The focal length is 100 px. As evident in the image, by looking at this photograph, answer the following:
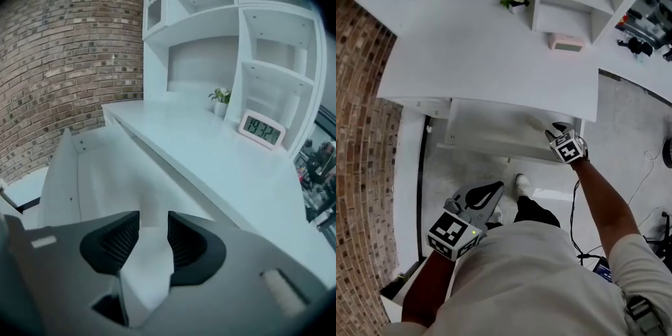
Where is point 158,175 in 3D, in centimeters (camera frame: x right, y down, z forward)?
(-2.8, 2.3, 29.3)

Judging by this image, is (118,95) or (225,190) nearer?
(225,190)

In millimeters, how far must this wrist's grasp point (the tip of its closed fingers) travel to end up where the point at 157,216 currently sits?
112

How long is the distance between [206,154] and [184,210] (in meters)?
0.14

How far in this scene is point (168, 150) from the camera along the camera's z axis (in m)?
0.15

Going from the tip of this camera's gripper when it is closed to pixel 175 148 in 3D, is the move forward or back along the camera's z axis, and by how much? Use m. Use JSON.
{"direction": "forward", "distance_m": 0.056}

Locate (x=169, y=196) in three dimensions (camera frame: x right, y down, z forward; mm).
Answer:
(5, 71, 248)

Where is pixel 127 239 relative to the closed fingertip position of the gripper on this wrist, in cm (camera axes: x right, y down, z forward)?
(-1.4, 1.6, -3.2)

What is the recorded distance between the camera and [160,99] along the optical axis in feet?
2.71

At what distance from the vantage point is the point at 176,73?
2.277 feet

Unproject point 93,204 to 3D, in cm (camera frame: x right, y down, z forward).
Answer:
(-17.8, 9.1, 19.3)

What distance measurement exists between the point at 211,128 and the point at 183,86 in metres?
0.74

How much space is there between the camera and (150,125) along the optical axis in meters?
0.23

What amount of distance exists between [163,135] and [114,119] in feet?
1.09

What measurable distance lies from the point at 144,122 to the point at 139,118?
0.151ft

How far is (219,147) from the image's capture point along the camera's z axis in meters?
0.19

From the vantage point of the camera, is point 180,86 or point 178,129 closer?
point 178,129

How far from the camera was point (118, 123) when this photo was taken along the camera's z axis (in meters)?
0.39

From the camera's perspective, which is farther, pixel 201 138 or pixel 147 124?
pixel 147 124

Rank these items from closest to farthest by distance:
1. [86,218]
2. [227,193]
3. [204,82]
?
[227,193]
[86,218]
[204,82]

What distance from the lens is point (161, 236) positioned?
0.17 metres

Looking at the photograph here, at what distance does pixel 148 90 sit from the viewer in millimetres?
717

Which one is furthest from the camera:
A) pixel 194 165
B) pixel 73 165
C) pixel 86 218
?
pixel 73 165

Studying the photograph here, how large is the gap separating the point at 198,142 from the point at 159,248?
217mm

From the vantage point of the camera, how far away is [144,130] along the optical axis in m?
0.20

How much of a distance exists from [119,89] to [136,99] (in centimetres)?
19.6

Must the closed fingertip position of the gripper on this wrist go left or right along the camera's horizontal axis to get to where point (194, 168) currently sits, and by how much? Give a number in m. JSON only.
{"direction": "right", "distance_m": 0.056}
